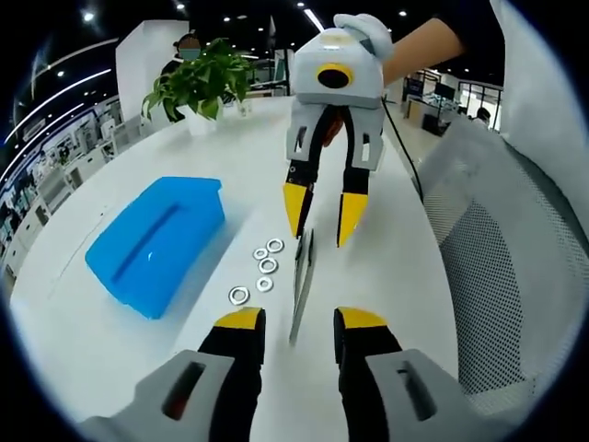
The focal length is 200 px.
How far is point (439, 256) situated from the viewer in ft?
0.598

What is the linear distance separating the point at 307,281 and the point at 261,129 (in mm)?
533

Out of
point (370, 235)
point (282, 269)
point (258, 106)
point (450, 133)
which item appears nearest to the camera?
point (282, 269)

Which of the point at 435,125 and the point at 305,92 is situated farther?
the point at 435,125

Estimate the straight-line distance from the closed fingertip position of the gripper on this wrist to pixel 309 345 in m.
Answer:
0.038

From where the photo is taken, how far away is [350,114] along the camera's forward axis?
152 millimetres

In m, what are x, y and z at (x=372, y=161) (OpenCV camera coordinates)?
(0.062, -0.051, 0.151)

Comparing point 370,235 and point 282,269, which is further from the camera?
point 370,235

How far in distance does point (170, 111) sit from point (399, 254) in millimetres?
732

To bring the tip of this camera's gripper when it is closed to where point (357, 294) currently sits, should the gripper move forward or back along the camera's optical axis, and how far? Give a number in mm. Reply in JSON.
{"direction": "forward", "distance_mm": 44}

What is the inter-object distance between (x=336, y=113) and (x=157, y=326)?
0.266m

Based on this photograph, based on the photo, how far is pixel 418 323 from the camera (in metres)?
0.130

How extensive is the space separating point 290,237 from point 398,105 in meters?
6.536

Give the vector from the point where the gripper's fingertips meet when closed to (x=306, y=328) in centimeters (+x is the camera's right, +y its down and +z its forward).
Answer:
(0.3, 2.6, 2.2)

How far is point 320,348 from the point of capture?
4.88 inches

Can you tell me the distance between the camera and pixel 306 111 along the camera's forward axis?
160mm

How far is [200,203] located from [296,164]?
0.147 m

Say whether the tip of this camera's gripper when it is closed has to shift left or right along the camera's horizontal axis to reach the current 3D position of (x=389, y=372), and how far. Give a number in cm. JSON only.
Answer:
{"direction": "right", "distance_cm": 2.7}

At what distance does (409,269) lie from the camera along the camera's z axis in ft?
0.572

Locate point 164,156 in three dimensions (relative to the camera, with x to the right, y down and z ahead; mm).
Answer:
(-400, -194, 454)

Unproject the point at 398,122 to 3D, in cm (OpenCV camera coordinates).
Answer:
(261.7, -256.4, 410.7)

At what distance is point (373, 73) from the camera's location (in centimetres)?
10.3

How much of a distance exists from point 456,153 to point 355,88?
248mm

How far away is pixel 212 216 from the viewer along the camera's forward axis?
0.681ft

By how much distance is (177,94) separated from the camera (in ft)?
1.306

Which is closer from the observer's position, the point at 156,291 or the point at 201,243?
the point at 156,291

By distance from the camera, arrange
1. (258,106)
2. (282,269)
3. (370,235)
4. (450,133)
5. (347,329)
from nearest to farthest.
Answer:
(347,329)
(282,269)
(370,235)
(450,133)
(258,106)
